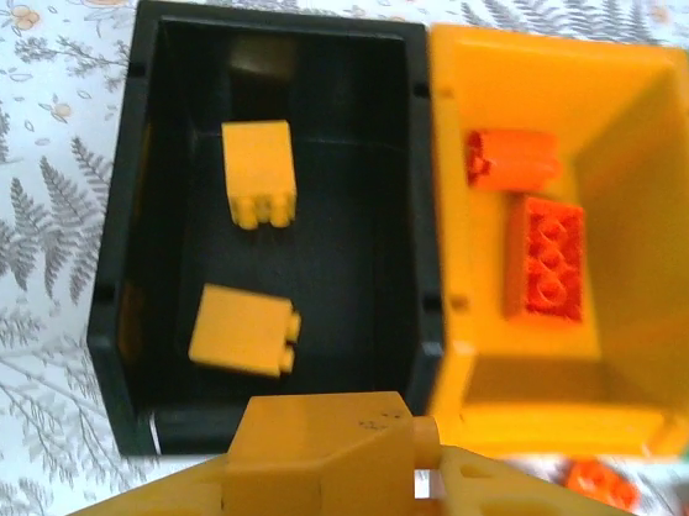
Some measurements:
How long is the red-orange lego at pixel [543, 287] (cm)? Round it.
approx. 6cm
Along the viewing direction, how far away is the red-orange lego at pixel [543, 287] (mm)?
approx. 240mm
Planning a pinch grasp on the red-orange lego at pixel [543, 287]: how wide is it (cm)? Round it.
approx. 4cm
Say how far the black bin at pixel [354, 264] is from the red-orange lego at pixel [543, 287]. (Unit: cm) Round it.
approx. 10cm
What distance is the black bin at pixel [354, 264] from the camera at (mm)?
approx. 252mm
